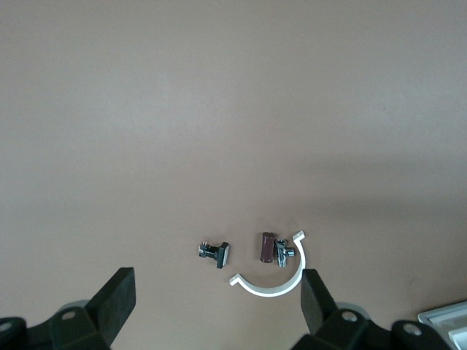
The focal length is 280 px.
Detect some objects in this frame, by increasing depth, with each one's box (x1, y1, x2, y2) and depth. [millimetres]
- dark brown cylinder: [260, 233, 275, 263], 606 mm
- silver metal fitting: [275, 239, 295, 268], 613 mm
- black metal connector: [198, 241, 230, 268], 614 mm
- white curved plastic part: [229, 230, 306, 298], 625 mm

